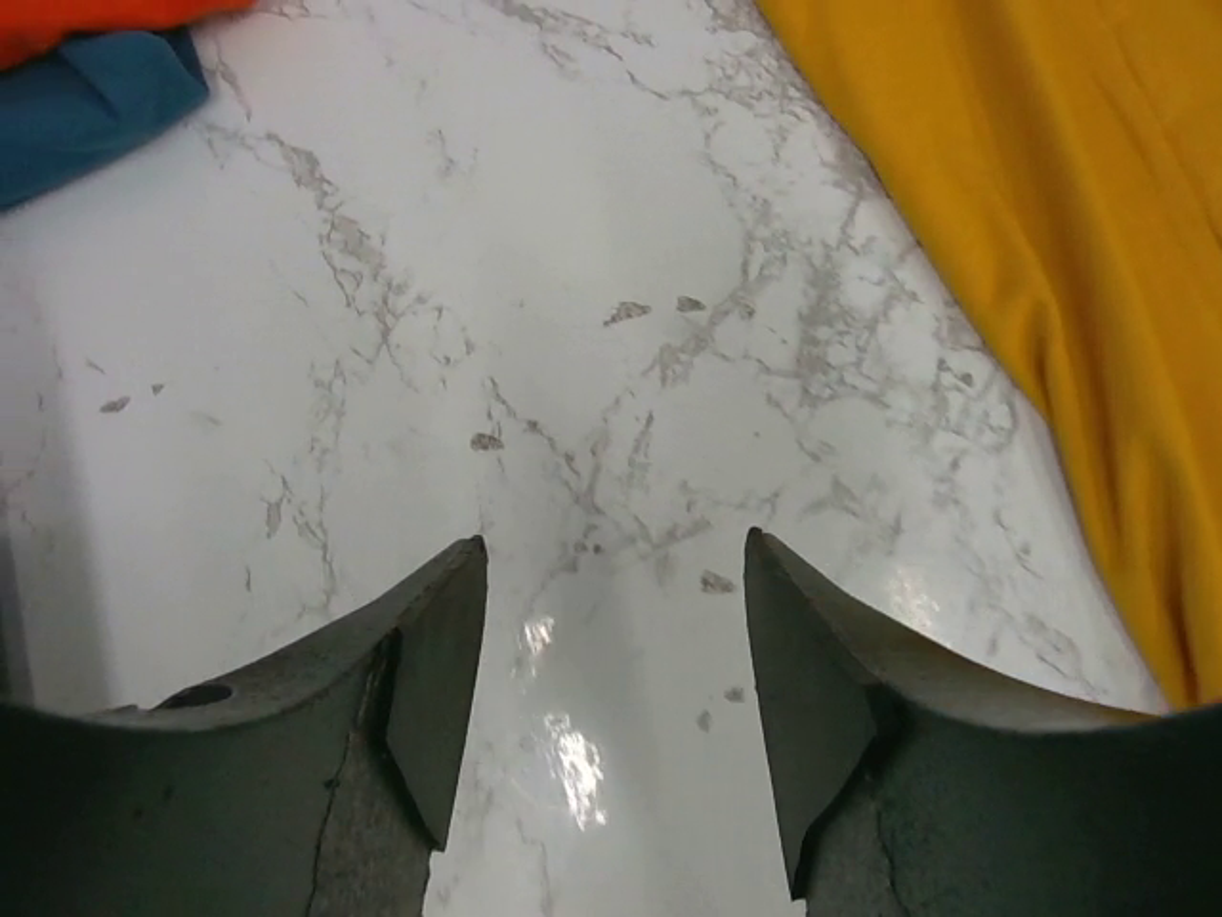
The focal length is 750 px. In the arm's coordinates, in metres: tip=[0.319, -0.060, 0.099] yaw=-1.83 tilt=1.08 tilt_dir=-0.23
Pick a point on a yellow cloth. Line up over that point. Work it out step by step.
Yellow cloth: at (1041, 134)
Spot straight below the gripper: (632, 574)
Gap right in the image ≈ 0.129 m
Gap up in the image ≈ 0.133 m
Image right, in the arm's axes = (cos(yaw), sin(yaw)) = (cos(-1.83), sin(-1.83)) = (-0.256, -0.967)
Image up, in the arm's axes = (-sin(yaw), cos(yaw)) = (0.967, -0.256)
Move = gap right · image right + gap up · image up = 0.129 · (-0.256, -0.967) + 0.133 · (0.967, -0.256) = (0.096, -0.159) m
New position = tip + move = (0.319, -0.060) + (0.096, -0.159) = (0.415, -0.219) m
Length of the move = √(0.096² + (-0.159)²) = 0.186 m
Lined up already (within 0.02 m)? 0.186 ≥ 0.02, so no
